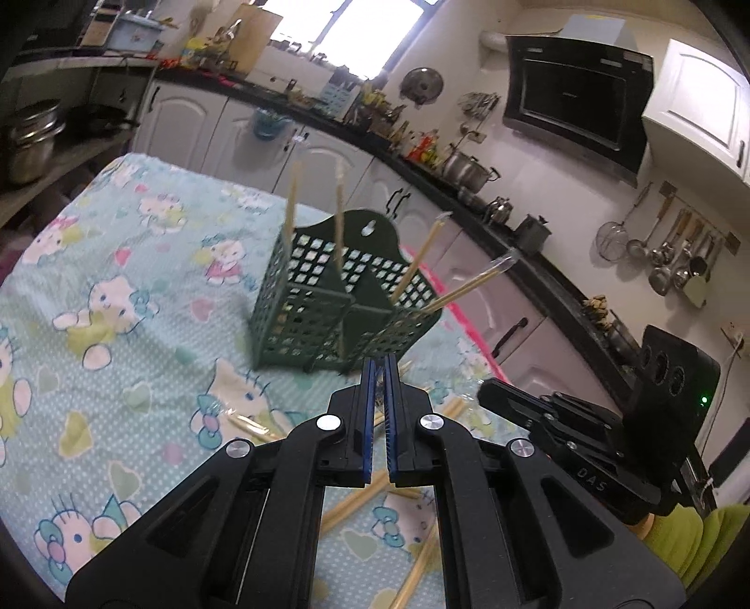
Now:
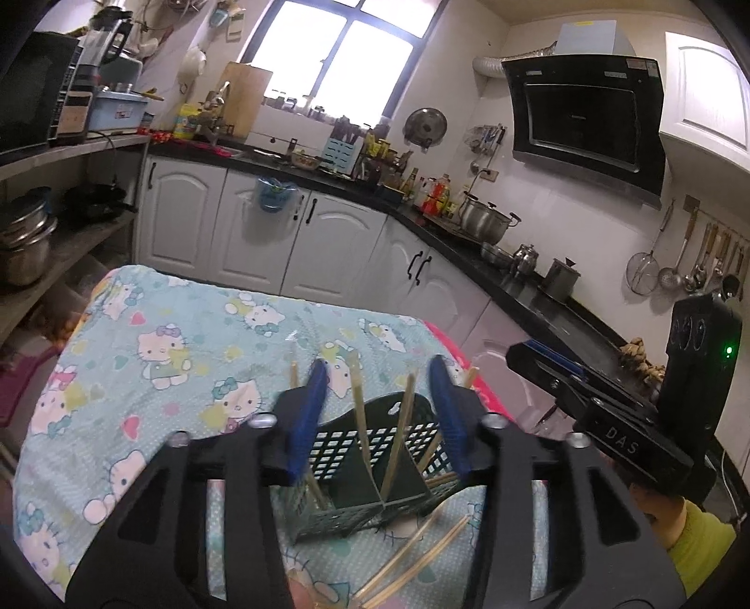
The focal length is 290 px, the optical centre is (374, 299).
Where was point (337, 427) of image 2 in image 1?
[318, 233]
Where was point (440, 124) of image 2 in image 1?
[437, 85]
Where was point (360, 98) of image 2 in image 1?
[365, 49]
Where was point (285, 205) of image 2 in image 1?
[278, 135]
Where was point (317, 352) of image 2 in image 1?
hidden
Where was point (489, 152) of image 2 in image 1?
[480, 116]
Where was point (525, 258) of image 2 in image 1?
[500, 208]
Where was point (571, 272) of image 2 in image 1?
[542, 228]
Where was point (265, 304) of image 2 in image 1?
[256, 195]
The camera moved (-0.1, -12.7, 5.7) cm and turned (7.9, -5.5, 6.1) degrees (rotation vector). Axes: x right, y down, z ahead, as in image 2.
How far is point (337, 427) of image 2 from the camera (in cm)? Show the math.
Same point in image 1: (318, 233)
Lens distortion: too large to triangulate
Depth ≈ 22.0 cm
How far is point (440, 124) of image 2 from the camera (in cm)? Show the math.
Same point in image 1: (437, 85)
Lens distortion: too large to triangulate
Depth ≈ 166.7 cm
